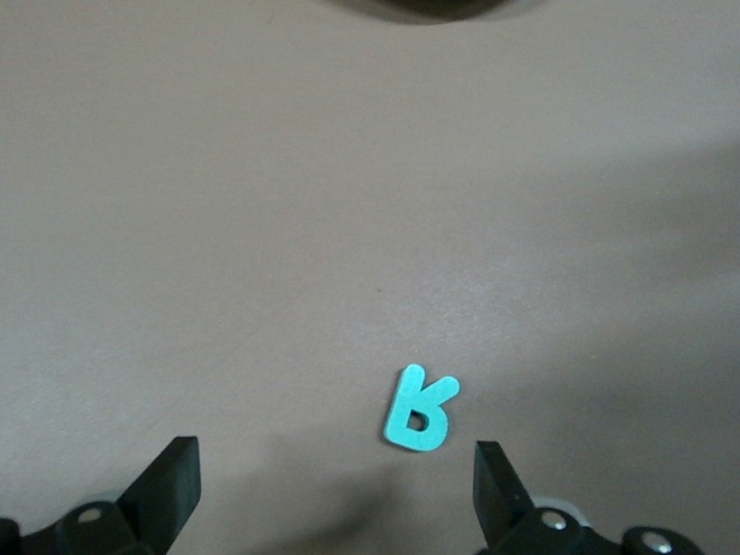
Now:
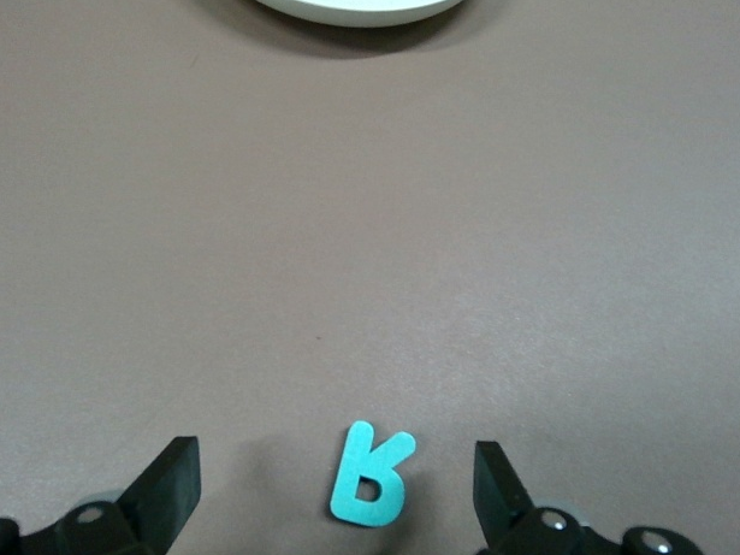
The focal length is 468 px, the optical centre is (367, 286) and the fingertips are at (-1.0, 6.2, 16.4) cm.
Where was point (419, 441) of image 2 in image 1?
[462, 385]
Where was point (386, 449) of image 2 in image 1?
[434, 390]
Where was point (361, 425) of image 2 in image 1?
[414, 368]
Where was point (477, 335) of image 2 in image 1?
[517, 298]
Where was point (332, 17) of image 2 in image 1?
out of view
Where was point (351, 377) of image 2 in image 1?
[406, 326]
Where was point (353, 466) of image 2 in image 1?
[405, 401]
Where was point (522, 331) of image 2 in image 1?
[557, 298]
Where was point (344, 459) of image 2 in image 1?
[398, 394]
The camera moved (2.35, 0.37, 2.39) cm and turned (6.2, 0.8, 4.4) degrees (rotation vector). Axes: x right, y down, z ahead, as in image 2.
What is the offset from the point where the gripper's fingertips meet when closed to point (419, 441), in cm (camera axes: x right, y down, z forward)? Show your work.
Match in image 1: (462, 385)
Lens distortion: small
Without the rotation = (462, 385) rotated by (-6.2, -0.8, -4.4) degrees = (467, 431)
Shift in x = 467 - 419 = 48 px
Pixels from centre = 467 - 367 = 100 px
Depth = (focal length × move right - pixels from centre × move ahead) / shift = (468 × 2.35 - 100 × 2.39) / 48 = (1099.8 - 239) / 48 = 860.8 / 48 = 17.9 cm
Right of the camera = (x - centre x) × depth / focal length = (419 - 367) × 17.9 / 468 = 2.0 cm
Down from the camera = (y - centre y) × depth / focal length = (441 - 286) × 17.9 / 468 = 5.9 cm
From the fingertips = (right, down, depth) - fingertips = (2.0, 5.9, 17.9) - (-1.0, 6.2, 16.4) = (3.0, -0.3, 1.5) cm
Would closing now pinch that exact spot? no
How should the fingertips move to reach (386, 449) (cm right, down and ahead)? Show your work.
Match in image 1: (434, 390)
Lens distortion: small
Without the rotation = (434, 390) rotated by (-6.2, -0.8, -4.4) degrees = (439, 439)
Shift in x = 439 - 386 = 53 px
Pixels from centre = 439 - 367 = 72 px
Depth = (focal length × move right - pixels from centre × move ahead) / shift = (468 × 2.35 - 72 × 2.39) / 53 = (1099.8 - 172.08) / 53 = 927.72 / 53 = 17.5 cm
Right of the camera = (x - centre x) × depth / focal length = (386 - 367) × 17.5 / 468 = 0.7 cm
Down from the camera = (y - centre y) × depth / focal length = (449 - 286) × 17.5 / 468 = 6.1 cm
From the fingertips = (right, down, depth) - fingertips = (0.7, 6.1, 17.5) - (-1.0, 6.2, 16.4) = (1.7, -0.1, 1.1) cm
Would closing now pinch that exact spot? maybe
